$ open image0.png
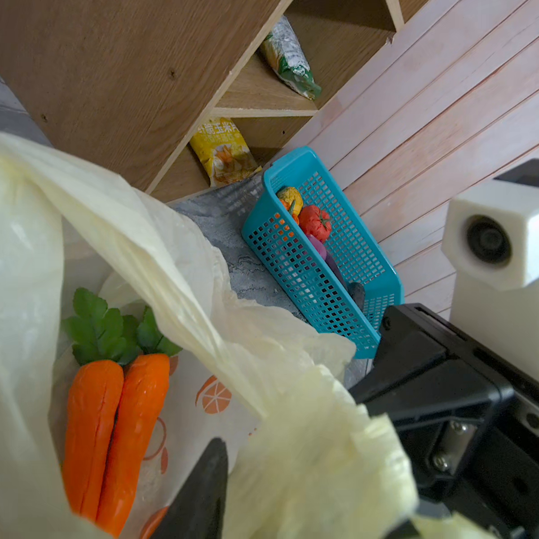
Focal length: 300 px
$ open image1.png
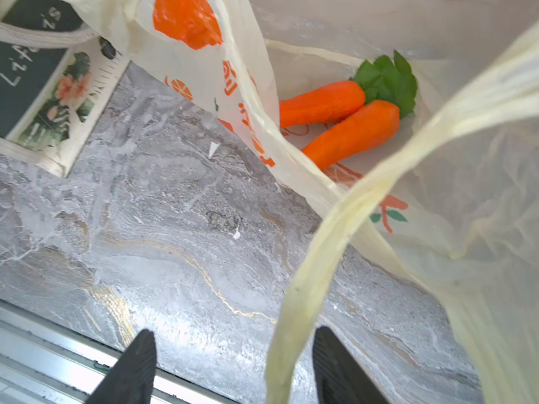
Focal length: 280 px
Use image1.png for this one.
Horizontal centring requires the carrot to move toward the left.
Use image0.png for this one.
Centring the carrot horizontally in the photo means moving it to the right.
